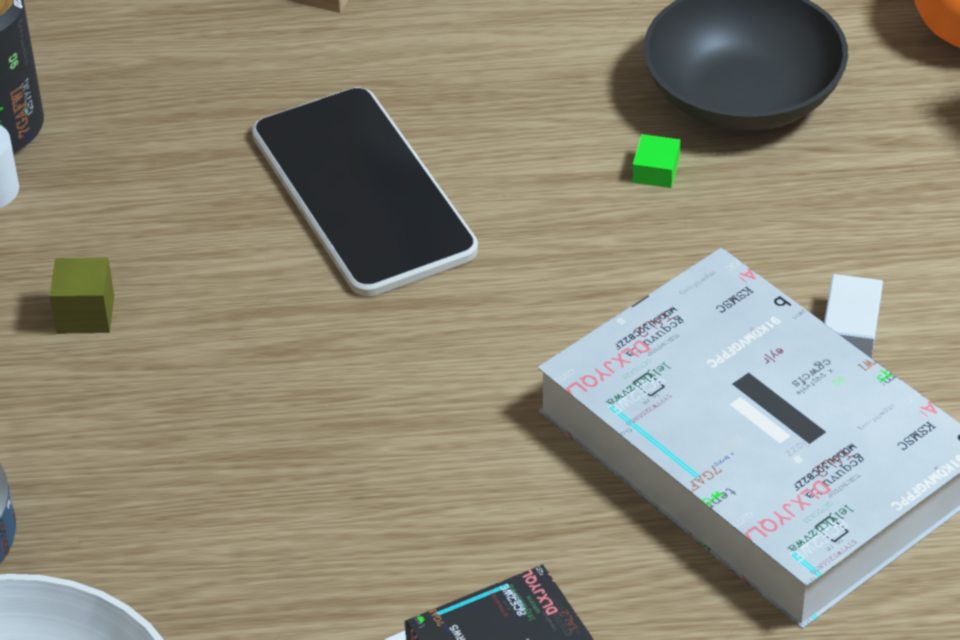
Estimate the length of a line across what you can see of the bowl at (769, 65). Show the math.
Physical size ≈ 10.9 cm
Edge pixels: (647, 65), (845, 65)
Size in the image = 845 - 647 = 198 px
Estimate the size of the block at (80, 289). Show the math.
Physical size ≈ 3.8 cm
Edge pixels: (80, 258), (82, 332)
Size in the image = √((82 - 80)² + (332 - 258)²) = 74 px
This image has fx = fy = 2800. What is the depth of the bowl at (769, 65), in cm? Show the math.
Depth = focal length · physical size / size in the image = 2800 · 10.9 / 198 = 154.1 cm
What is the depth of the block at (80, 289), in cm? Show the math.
Depth = focal length · physical size / size in the image = 2800 · 3.8 / 74 = 143.8 cm
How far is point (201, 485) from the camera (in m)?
1.382
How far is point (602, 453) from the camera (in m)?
1.384
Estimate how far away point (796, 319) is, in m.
1.408
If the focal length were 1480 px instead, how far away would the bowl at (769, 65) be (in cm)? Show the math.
Depth = focal length · physical size / size in the image = 1480 · 10.9 / 198 = 81.5 cm
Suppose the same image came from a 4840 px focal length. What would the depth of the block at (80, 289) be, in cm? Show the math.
Depth = focal length · physical size / size in the image = 4840 · 3.8 / 74 = 248.5 cm
